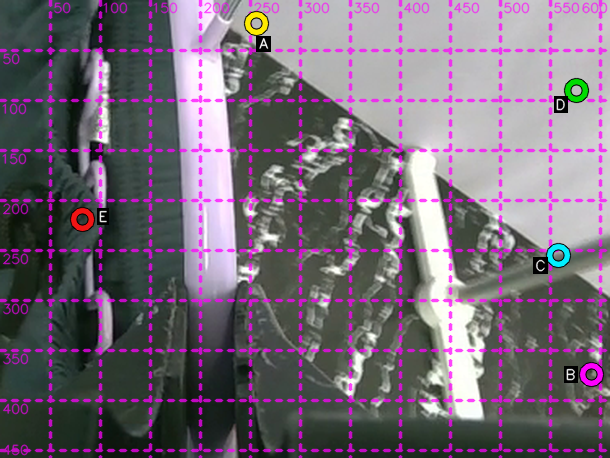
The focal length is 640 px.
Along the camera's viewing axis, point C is 24 in out.
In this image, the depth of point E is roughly 8 in.
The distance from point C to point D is 7 in.
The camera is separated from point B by 33 in.
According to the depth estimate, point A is 29 in from the camera.
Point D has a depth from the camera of 26 in.
